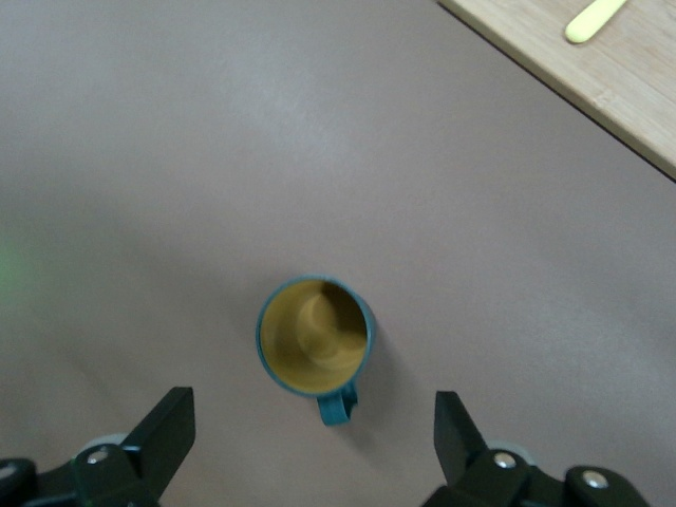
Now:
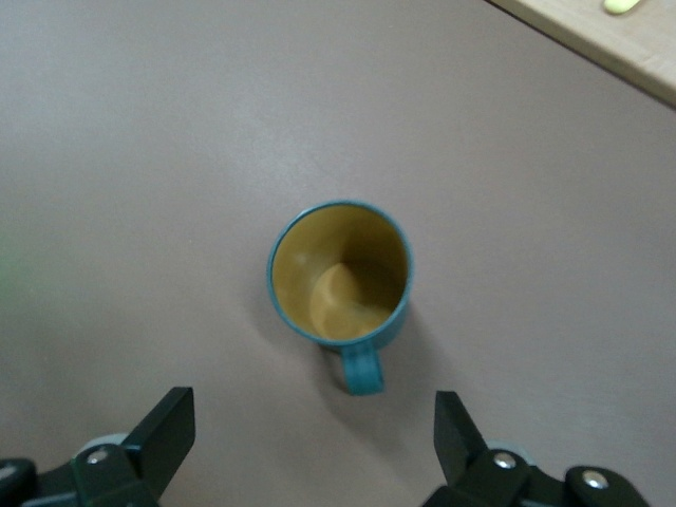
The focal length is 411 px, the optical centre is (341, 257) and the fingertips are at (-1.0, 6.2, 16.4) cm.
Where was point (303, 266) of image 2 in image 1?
[287, 310]
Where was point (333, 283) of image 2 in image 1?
[314, 311]
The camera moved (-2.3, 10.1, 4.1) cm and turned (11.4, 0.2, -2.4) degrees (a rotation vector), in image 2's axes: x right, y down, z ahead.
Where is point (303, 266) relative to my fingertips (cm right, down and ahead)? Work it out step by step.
Same point in image 1: (287, 310)
Lens distortion: small
Without the rotation = (287, 310) rotated by (-11.4, -0.2, 2.4) degrees = (279, 394)
Parallax in y = 394 − 266 = 128 px
Pixels from centre = 394 − 257 = 137 px
Depth = (focal length × move down − pixels from centre × move ahead) / parallax = (411 × 10.1 − 137 × 4.1) / 128 = (4151.1 − 561.7) / 128 = 3589.4 / 128 = 28.0 cm
Right of the camera = (x − centre x) × depth / focal length = (303 − 341) × 28.0 / 411 = -2.6 cm
Down from the camera = (y − centre y) × depth / focal length = (266 − 257) × 28.0 / 411 = 0.6 cm
Offset = (right, down, depth) − fingertips = (-2.6, 0.6, 28.0) − (-1.0, 6.2, 16.4) = (-1.6, -5.6, 11.6) cm
Between the fingers? no
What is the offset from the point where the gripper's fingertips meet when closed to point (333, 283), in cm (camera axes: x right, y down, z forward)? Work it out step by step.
Same point in image 1: (314, 311)
Lens distortion: small
Without the rotation = (314, 311) rotated by (-11.4, -0.2, 2.4) degrees = (307, 396)
Parallax in y = 396 − 283 = 113 px
Pixels from centre = 396 − 257 = 139 px
Depth = (focal length × move down − pixels from centre × move ahead) / parallax = (411 × 10.1 − 139 × 4.1) / 113 = (4151.1 − 569.9) / 113 = 3581.2 / 113 = 31.7 cm
Right of the camera = (x − centre x) × depth / focal length = (333 − 341) × 31.7 / 411 = -0.6 cm
Down from the camera = (y − centre y) × depth / focal length = (283 − 257) × 31.7 / 411 = 2.0 cm
Offset = (right, down, depth) − fingertips = (-0.6, 2.0, 31.7) − (-1.0, 6.2, 16.4) = (0.4, -4.2, 15.3) cm
Between the fingers? no
